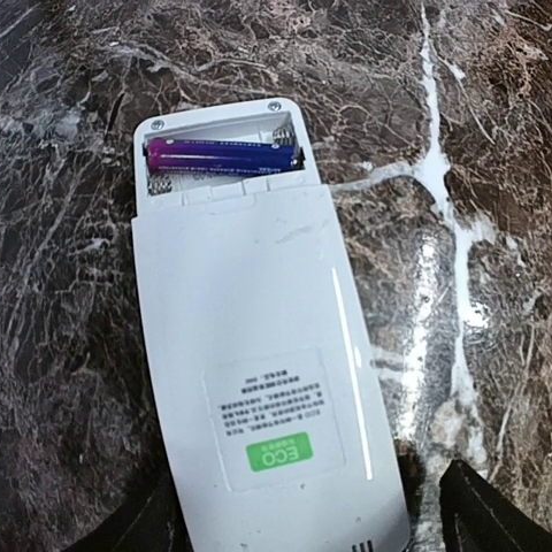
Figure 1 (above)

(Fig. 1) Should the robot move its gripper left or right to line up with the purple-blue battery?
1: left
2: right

1

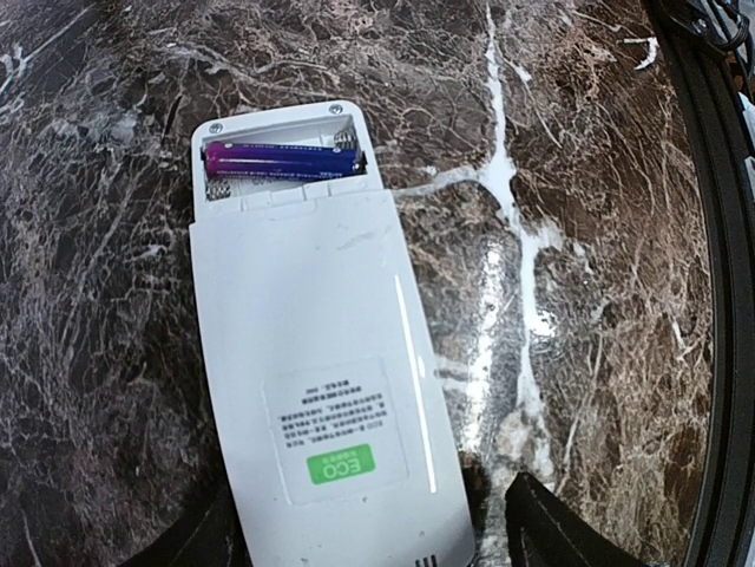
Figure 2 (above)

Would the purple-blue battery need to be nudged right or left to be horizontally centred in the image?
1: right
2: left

1

